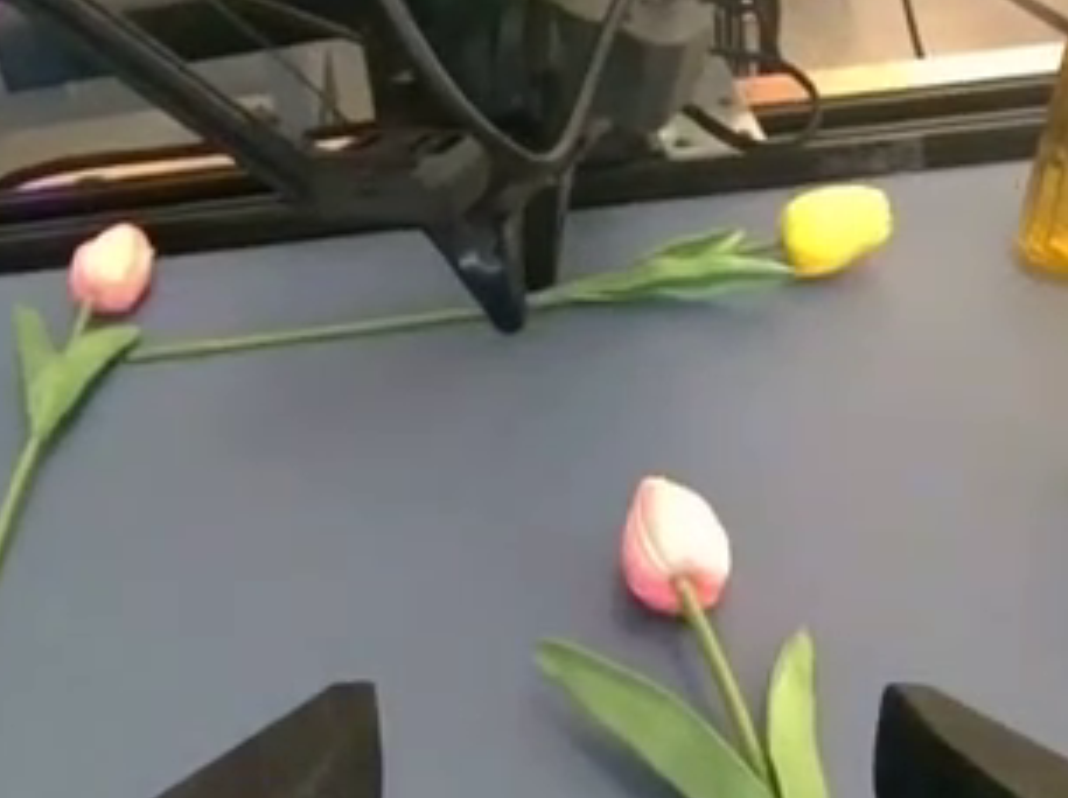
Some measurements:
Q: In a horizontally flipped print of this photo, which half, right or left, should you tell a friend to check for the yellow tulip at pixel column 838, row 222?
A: left
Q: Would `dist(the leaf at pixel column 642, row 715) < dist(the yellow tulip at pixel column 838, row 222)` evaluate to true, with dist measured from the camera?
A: yes
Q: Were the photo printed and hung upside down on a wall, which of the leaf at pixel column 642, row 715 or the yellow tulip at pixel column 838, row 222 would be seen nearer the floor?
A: the yellow tulip
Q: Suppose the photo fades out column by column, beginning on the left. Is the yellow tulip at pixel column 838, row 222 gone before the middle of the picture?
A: no
